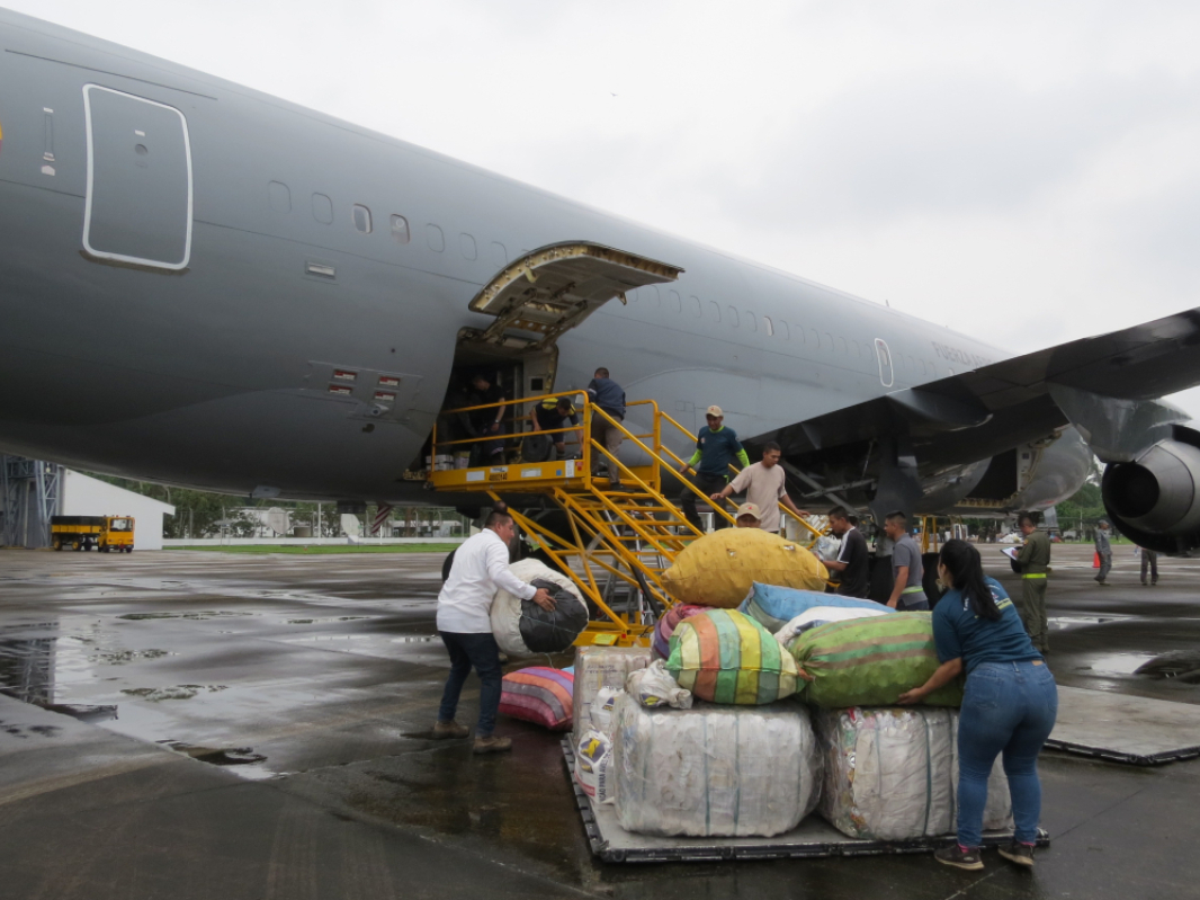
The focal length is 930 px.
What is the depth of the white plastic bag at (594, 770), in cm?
432.8
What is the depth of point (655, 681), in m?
3.912
